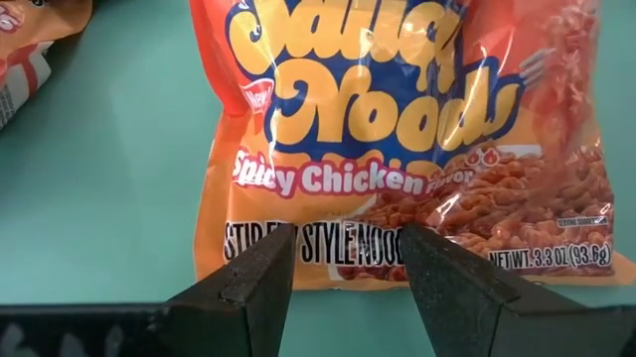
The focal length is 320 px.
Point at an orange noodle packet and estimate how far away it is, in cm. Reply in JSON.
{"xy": [407, 139], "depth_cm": 9.6}
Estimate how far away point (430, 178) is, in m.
0.100
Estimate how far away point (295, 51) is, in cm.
9.3
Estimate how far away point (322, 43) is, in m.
0.092
